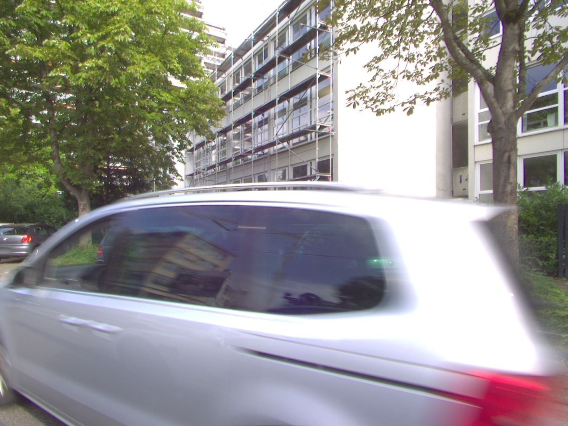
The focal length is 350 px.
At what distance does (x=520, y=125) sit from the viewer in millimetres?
6152

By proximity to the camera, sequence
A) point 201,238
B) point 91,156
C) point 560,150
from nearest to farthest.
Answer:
point 201,238
point 91,156
point 560,150

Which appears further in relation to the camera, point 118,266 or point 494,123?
point 494,123

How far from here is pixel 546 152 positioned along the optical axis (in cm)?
1460

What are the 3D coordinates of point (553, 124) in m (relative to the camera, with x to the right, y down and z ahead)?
(11.00, -3.49, 14.84)

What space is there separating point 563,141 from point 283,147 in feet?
38.7

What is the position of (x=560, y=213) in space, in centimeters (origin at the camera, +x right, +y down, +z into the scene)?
(775, 2, 1015)

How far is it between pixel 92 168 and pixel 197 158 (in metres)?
17.6

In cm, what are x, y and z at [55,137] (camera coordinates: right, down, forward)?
(-834, -263, 1242)

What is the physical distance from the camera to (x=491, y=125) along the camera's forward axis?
20.7ft

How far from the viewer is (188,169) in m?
29.8

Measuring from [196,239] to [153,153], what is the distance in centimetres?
1517

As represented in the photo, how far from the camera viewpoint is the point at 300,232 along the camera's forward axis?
4.98 ft

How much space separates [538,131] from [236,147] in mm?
16574

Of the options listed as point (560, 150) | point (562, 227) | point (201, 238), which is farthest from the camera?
point (560, 150)

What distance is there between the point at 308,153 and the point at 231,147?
29.5ft

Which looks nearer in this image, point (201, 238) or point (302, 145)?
point (201, 238)

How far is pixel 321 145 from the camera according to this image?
15.6 meters

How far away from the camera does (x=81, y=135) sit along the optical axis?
41.5 feet

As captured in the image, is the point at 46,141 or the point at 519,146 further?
the point at 46,141

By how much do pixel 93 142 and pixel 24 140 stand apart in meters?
4.75

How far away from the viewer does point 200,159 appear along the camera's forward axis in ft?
99.3

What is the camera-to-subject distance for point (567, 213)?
9.73 m
